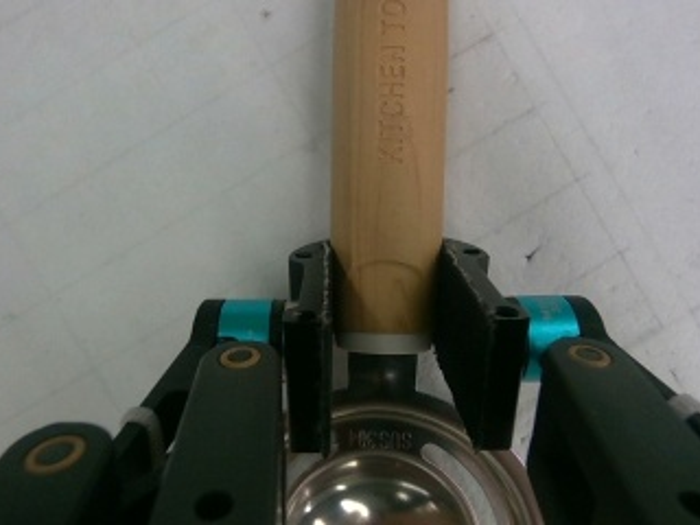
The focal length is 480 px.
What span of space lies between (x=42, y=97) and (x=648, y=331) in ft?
0.494

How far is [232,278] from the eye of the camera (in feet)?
0.357

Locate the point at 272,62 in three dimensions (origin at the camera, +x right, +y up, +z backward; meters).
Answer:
(-0.018, 0.046, -0.108)

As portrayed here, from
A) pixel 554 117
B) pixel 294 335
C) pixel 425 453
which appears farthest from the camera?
pixel 554 117

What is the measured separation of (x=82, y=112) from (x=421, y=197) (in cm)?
8.1

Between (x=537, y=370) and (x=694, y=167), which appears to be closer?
(x=537, y=370)

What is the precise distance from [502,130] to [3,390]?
0.428 ft

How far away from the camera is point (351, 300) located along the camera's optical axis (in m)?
0.084

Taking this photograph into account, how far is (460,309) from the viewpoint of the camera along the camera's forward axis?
0.250 ft

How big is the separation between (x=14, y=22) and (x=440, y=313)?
0.115 m

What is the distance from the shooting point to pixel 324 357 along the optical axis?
0.068 metres

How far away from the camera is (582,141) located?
11.1 centimetres

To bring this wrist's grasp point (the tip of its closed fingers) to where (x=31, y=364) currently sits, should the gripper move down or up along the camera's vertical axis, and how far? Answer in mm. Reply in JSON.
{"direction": "down", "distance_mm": 17}

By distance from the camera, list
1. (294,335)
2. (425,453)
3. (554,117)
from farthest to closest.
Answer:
(554,117) → (425,453) → (294,335)

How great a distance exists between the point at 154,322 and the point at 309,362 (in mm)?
57

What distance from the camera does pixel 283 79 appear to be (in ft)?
0.355

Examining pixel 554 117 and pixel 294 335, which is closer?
pixel 294 335

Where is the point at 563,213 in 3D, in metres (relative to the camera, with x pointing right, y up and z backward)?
(0.049, 0.011, -0.111)

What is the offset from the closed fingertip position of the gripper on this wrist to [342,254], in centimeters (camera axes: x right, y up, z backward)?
(-0.6, 0.8, 2.7)

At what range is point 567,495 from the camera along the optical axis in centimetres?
6.1

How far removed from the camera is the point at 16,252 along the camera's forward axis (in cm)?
10.7

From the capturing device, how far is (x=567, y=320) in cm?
7.2

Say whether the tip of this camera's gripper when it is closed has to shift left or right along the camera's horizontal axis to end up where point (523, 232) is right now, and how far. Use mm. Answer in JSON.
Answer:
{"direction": "right", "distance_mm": 35}

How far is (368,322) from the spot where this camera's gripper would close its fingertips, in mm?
30

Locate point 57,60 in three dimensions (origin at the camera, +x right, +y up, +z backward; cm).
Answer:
(-6.7, 4.7, -10.6)

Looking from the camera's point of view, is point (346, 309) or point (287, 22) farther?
point (287, 22)
